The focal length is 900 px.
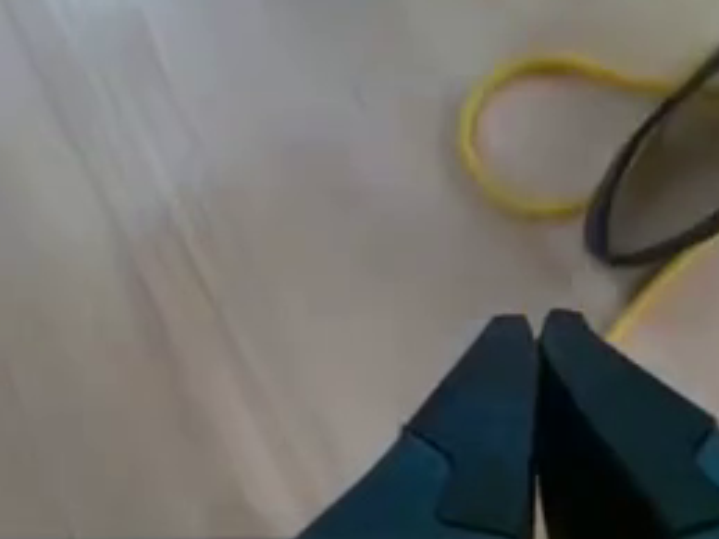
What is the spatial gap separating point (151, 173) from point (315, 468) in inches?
2.41

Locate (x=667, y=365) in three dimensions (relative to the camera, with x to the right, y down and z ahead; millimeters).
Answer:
(51, 16, 146)

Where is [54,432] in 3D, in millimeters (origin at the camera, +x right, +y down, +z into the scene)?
(-50, 27, 159)

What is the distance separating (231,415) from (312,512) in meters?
0.021

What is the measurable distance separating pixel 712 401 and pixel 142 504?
94 millimetres

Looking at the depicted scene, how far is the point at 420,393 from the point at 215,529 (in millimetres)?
39

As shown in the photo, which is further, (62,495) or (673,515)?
(62,495)

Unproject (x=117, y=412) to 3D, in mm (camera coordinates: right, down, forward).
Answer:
(-40, 23, 158)

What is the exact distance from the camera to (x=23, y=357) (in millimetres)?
163

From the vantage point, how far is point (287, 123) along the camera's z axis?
0.168m

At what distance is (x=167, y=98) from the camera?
172 mm

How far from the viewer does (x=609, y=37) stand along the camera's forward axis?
162 mm

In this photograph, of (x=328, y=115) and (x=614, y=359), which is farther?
(x=328, y=115)

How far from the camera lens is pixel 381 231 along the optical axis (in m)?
0.159

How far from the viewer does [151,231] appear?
0.166m

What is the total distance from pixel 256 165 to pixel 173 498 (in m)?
0.059

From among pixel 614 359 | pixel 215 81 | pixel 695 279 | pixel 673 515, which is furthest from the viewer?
pixel 215 81

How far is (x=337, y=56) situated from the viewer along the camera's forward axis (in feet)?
0.556

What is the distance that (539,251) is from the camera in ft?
0.506

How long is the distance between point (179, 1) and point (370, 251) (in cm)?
6.5

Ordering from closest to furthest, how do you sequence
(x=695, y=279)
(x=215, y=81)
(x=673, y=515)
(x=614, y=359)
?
(x=673, y=515) < (x=614, y=359) < (x=695, y=279) < (x=215, y=81)

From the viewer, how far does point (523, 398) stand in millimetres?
80
